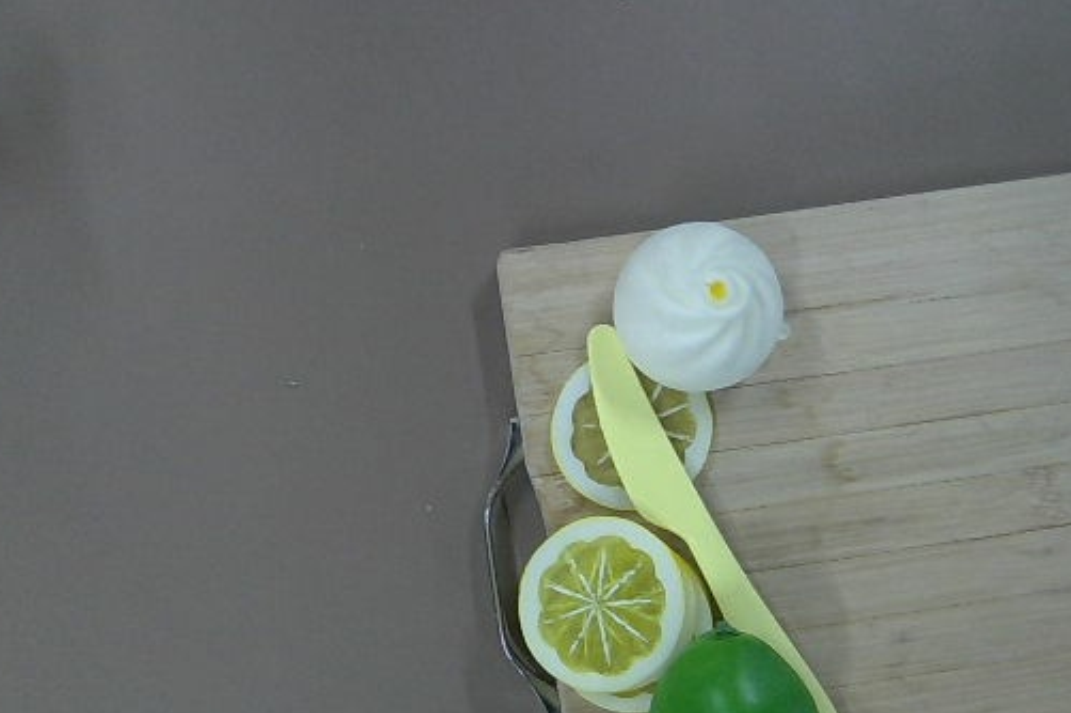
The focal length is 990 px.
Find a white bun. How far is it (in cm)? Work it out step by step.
Pixel: (698, 302)
Edges: (664, 228), (735, 383)
Size in the image = √((735 - 664)² + (383 - 228)²) = 170 px
Physical size ≈ 5.9 cm
Distance = focal length × physical size / size in the image = 990 × 5.9 / 170 = 34.4 cm
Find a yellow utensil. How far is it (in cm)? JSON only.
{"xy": [685, 519], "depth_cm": 35.1}
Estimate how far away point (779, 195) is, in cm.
38.9
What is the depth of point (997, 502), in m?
0.36
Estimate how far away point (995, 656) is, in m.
0.36
